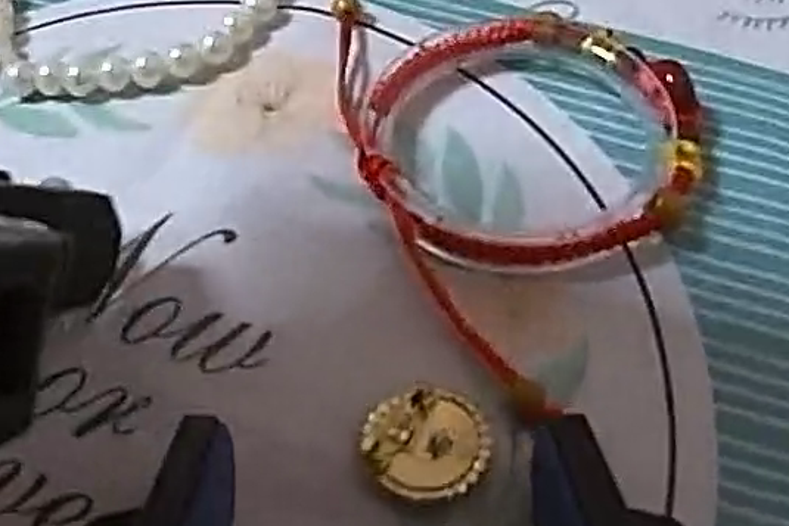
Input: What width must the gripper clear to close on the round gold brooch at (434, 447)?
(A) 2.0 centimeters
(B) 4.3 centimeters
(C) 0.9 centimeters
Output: A
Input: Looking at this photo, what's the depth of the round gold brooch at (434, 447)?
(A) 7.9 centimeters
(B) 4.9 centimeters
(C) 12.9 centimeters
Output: C
